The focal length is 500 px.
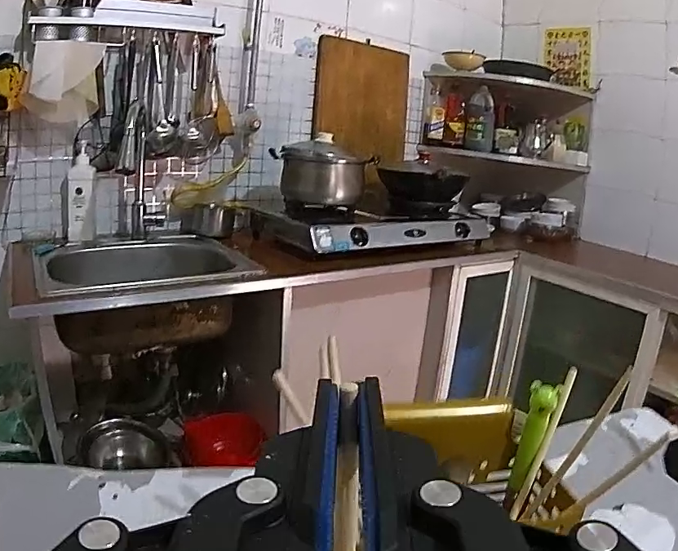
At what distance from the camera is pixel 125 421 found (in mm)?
1196

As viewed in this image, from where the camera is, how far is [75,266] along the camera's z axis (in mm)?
1084

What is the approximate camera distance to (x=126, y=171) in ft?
3.58

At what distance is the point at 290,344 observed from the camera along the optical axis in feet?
4.05

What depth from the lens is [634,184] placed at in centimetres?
180.7

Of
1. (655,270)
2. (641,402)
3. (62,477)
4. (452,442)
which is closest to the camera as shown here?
(452,442)

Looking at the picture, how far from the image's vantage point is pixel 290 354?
4.082 feet

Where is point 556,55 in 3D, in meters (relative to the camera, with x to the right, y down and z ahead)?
(0.995, -1.008, 2.010)

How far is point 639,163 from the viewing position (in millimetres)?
1777

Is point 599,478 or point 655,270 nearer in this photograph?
point 599,478

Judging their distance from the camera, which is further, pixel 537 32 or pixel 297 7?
pixel 537 32

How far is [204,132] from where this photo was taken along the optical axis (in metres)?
1.44

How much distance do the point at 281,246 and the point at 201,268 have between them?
276 mm

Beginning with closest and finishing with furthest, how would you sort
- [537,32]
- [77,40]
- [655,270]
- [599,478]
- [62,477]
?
[62,477], [599,478], [77,40], [655,270], [537,32]

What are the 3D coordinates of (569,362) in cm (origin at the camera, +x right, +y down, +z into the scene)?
(77.6, 29.5, 155.7)

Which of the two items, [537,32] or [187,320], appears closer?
[187,320]

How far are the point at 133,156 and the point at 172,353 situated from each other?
0.55 meters

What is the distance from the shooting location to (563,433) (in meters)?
0.55

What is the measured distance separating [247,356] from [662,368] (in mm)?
1253

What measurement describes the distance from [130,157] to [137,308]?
35.7cm

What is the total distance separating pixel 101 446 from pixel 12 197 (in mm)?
741

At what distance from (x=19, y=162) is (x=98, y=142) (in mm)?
244

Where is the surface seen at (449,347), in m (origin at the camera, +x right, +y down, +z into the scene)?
(0.358, 0.232, 1.593)
